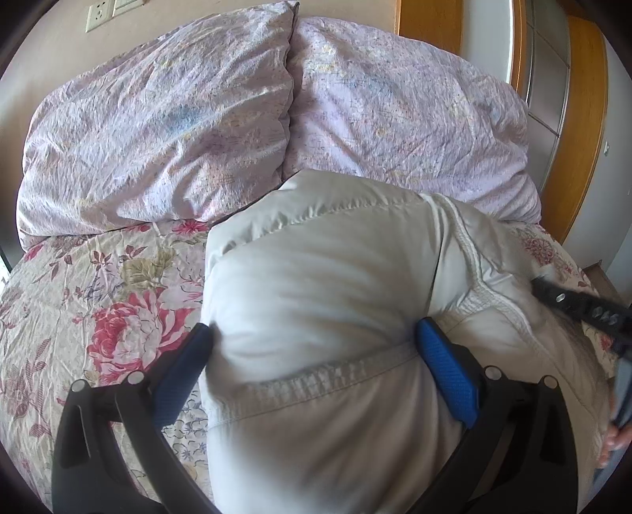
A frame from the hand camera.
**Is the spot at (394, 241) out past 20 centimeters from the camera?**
No.

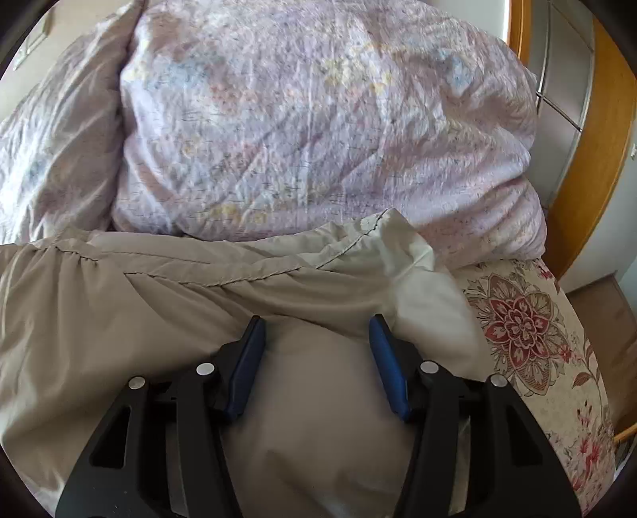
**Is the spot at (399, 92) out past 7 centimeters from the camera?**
Yes.

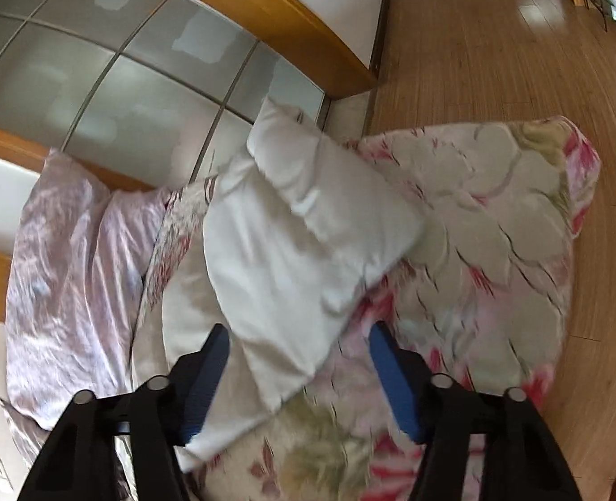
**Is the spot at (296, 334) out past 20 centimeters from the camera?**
No.

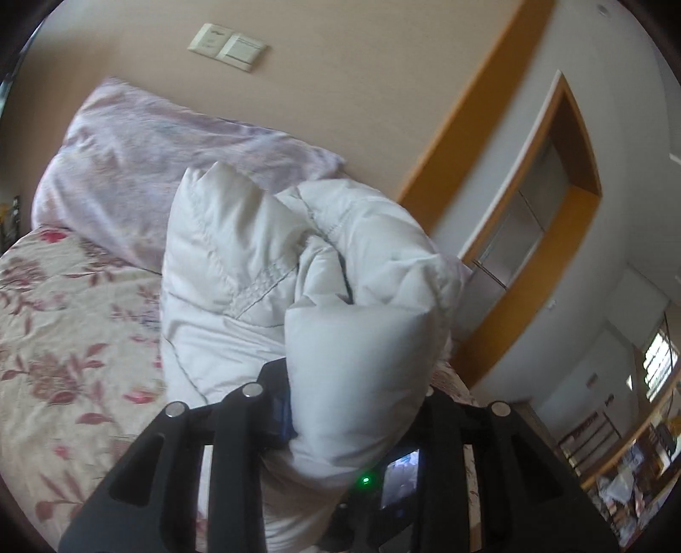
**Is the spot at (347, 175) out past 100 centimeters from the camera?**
No.

